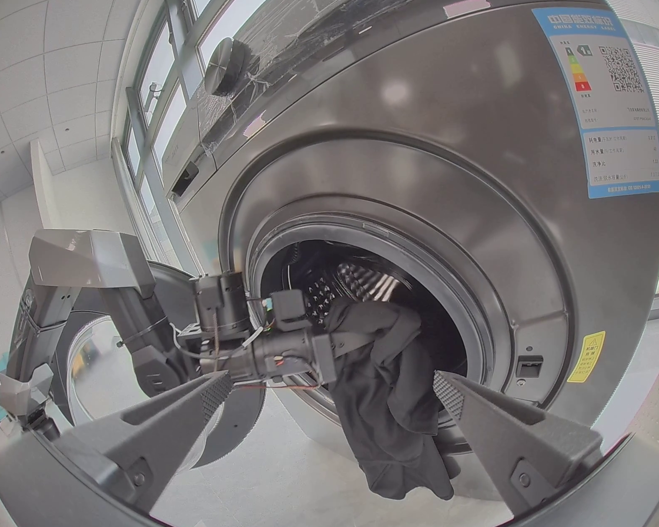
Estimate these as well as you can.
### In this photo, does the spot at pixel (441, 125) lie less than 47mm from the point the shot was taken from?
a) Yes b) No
b

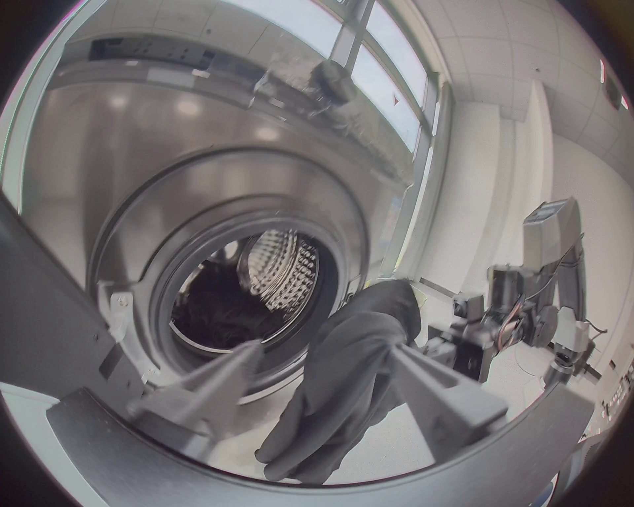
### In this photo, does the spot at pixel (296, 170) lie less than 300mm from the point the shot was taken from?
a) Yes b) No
a

